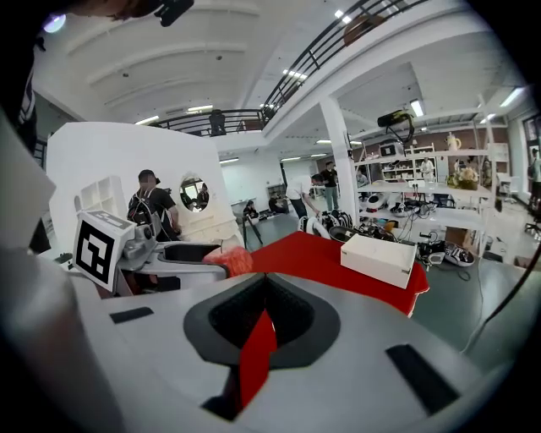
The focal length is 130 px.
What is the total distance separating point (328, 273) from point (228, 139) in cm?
398.8

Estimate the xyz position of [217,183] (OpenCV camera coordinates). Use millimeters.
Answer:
(-855, -495, 2006)

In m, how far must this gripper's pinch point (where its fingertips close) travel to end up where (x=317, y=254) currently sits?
0.535

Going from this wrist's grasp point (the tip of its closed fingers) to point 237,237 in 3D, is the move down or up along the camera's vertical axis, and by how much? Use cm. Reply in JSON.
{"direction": "down", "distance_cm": 29.5}

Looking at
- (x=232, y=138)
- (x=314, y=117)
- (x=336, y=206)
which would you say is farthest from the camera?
(x=336, y=206)

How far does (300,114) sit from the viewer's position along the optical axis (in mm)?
2248

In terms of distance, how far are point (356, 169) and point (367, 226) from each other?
3.148 ft

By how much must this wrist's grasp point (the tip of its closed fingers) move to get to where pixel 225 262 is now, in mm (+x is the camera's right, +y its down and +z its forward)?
(-49, 10, 46)

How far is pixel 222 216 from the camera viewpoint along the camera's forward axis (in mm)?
2050

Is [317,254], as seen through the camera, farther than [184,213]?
No

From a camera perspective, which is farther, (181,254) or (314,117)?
(314,117)

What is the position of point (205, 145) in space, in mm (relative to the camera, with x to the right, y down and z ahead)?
(-1073, -1149, 1888)

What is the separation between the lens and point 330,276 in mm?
413

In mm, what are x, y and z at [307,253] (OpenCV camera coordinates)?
(186, 198, 598)

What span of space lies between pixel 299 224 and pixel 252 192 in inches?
122.85

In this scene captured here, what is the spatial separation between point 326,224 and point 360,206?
2.398 ft

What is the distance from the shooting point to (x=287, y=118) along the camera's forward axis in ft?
8.564

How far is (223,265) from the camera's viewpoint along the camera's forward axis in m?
0.143

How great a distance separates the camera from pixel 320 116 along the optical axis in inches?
105.42

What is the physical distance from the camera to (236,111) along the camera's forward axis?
3362 mm

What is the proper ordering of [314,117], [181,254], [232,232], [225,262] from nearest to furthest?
[225,262] < [181,254] < [232,232] < [314,117]

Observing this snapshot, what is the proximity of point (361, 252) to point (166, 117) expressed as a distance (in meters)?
8.096

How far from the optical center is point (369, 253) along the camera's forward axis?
0.350 m

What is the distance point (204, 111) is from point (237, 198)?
4972 mm

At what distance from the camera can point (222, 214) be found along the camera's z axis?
205.1 centimetres

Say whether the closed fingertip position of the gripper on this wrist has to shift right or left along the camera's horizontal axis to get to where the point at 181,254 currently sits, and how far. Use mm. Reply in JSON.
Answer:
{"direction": "left", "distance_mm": 138}
